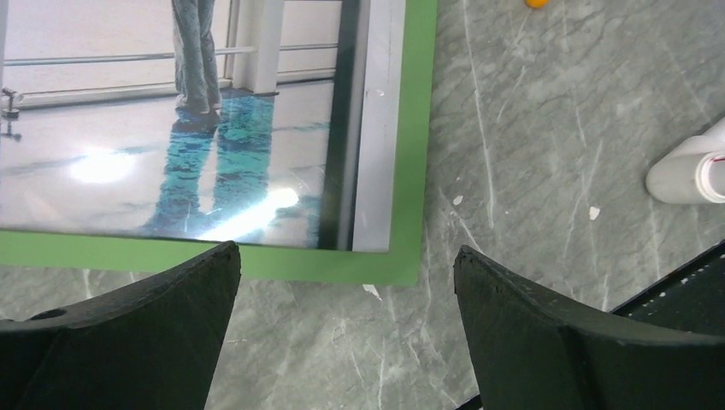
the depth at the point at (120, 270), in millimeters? 247 mm.
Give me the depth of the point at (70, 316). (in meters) 0.074 m.
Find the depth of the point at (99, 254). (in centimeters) 23.5 cm.
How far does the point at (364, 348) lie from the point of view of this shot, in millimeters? 264 mm.
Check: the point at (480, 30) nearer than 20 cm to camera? No.
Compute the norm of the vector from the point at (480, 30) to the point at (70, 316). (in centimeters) 28.3 cm.
